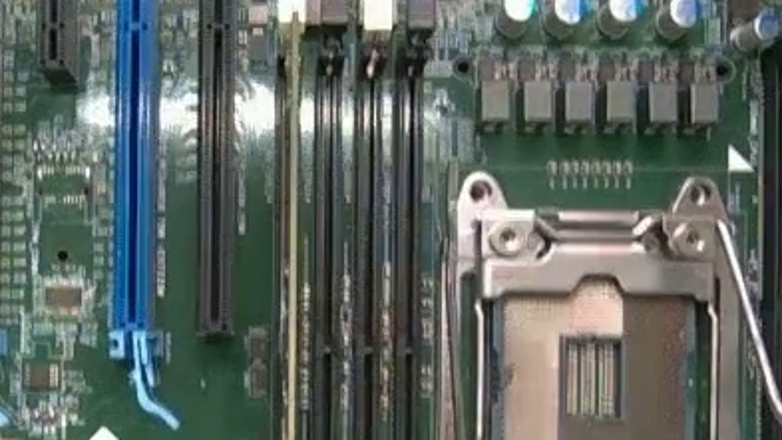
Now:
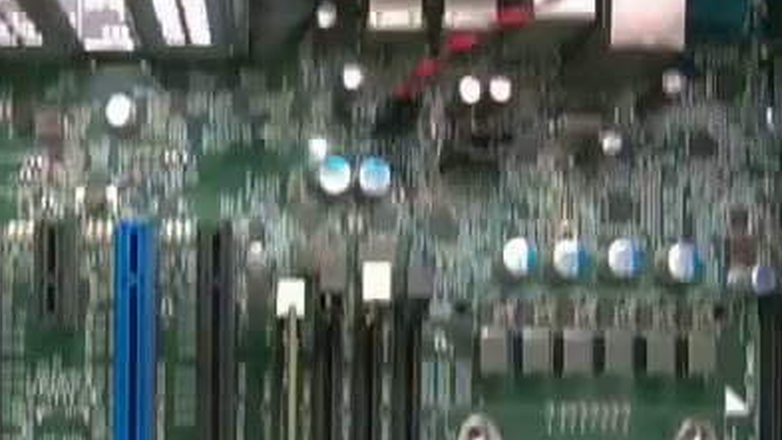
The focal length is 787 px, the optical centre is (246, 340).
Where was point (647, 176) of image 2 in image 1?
out of view
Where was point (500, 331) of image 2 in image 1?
[502, 83]
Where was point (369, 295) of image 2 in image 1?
[370, 28]
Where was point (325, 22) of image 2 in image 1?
out of view
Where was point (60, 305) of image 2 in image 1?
[62, 51]
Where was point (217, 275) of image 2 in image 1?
[220, 20]
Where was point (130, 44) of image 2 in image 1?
out of view
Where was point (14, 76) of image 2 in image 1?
out of view
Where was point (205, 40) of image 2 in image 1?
out of view
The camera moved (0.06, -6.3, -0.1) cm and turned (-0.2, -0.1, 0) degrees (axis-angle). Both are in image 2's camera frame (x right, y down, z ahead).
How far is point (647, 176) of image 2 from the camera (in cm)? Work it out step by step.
Match in image 1: out of view, so can't triangulate
Depth ~ 20.1 cm
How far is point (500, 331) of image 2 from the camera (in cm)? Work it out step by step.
Match in image 1: (502, 83)
Lens distortion: small
Corrected for the turn = (502, 83) rotated by (0.2, 0.1, 0) degrees = (504, 80)
Shift in y = 80 - 331 = -251 px
Pixels from centre = 80 - 340 = -260 px
Depth = (focal length * move down - pixels from centre * move ahead) / shift = (787 * (-6.3) - (-260) * (-0.1)) / (-251) = (-4958.1 - 26) / (-251) = -4984.1 / (-251) = 19.9 cm
